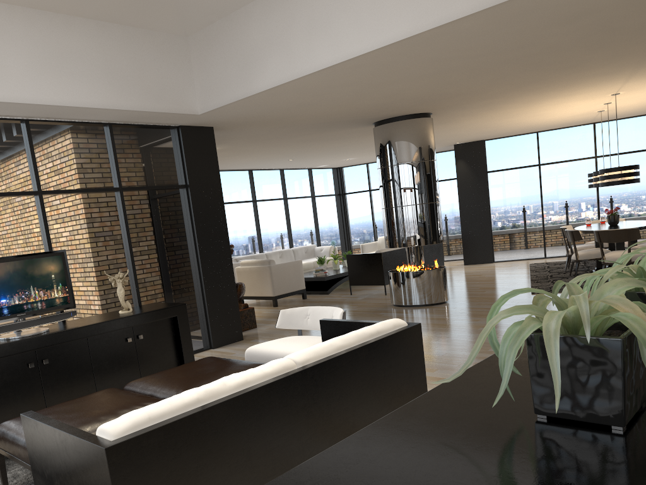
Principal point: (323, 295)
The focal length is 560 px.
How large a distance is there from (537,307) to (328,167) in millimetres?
13752

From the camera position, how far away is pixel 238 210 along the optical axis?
12.4 m

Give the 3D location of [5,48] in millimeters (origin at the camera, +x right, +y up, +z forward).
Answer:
(-2689, 2093, 4723)

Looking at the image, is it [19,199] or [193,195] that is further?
[193,195]

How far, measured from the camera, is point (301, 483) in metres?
0.81

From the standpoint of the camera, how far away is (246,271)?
33.6 ft

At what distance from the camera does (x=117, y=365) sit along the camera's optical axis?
542cm

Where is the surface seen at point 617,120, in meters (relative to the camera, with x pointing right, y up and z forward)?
(6.03, 3.58, 11.39)

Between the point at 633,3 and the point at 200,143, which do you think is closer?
the point at 633,3

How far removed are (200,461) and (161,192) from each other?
16.1ft

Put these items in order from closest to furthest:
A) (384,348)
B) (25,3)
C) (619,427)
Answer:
1. (619,427)
2. (384,348)
3. (25,3)

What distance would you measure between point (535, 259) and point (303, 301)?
5.53 metres

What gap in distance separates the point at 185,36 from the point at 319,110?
5.64ft

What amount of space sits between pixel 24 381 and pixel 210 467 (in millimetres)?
3300

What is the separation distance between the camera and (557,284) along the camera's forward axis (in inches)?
40.8

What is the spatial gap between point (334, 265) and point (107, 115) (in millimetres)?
6677

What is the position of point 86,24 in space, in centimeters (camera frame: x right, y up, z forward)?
(-222, 254, 522)

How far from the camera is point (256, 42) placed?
17.6 ft

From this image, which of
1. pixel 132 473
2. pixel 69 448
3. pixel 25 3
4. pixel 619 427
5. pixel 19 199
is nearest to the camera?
pixel 619 427

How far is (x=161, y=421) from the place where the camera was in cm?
215

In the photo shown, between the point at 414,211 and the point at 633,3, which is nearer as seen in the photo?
the point at 633,3

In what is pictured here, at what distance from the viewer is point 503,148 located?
482 inches

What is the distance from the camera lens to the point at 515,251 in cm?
1253
